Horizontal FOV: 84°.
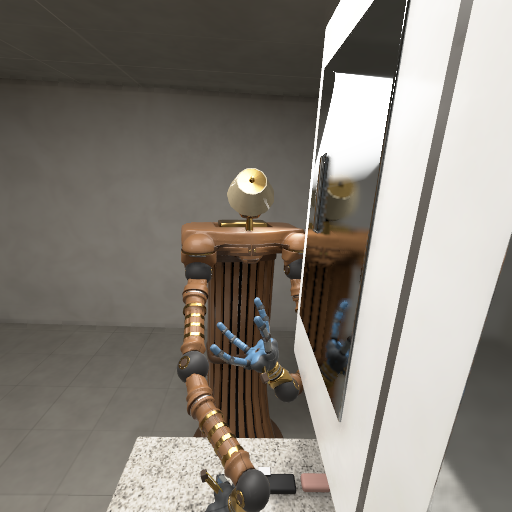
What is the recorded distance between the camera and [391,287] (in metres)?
0.40

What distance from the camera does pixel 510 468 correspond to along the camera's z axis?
0.21 metres

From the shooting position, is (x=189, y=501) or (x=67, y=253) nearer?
(x=189, y=501)

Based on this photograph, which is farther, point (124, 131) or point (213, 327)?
point (124, 131)

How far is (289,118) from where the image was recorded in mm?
2959

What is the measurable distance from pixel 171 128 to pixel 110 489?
3018 millimetres

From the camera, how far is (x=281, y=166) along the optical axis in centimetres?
309.1

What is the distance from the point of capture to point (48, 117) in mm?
2895

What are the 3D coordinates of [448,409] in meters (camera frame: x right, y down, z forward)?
(0.190, 0.151, 0.281)

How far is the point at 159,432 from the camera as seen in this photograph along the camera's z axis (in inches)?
85.14

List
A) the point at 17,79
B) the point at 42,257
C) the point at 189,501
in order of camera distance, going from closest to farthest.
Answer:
1. the point at 189,501
2. the point at 17,79
3. the point at 42,257

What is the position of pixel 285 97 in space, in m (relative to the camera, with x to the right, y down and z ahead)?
(0.301, -1.618, 2.903)

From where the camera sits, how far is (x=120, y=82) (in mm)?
2735

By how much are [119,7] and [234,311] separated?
5.471 ft

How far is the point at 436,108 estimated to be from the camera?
0.32 metres

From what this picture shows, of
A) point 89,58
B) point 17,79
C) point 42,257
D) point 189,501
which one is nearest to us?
point 189,501

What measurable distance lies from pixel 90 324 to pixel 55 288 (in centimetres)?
59.3

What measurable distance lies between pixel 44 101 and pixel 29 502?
332.0 cm

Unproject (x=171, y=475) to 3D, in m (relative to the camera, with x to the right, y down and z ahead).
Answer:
(-0.298, 0.773, 1.002)

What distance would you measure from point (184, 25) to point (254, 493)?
209.9 cm

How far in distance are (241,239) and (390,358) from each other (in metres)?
0.98

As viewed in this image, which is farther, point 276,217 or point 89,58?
point 276,217

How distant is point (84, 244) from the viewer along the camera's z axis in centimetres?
327.1
